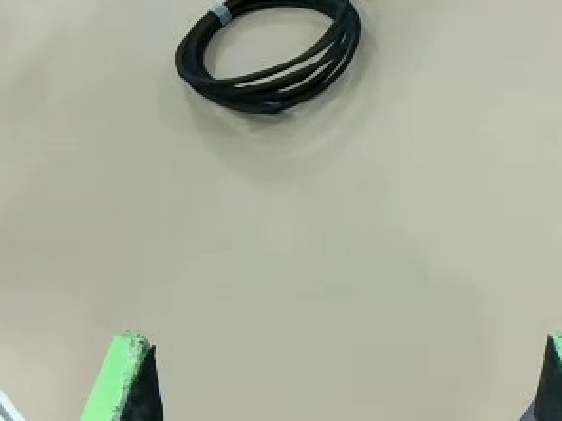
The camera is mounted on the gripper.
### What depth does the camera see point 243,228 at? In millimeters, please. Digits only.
431

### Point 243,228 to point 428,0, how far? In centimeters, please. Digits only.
23.4

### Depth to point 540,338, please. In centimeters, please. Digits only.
35.0

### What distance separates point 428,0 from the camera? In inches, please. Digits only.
19.9

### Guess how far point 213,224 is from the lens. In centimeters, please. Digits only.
43.7

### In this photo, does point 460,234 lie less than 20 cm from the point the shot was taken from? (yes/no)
no

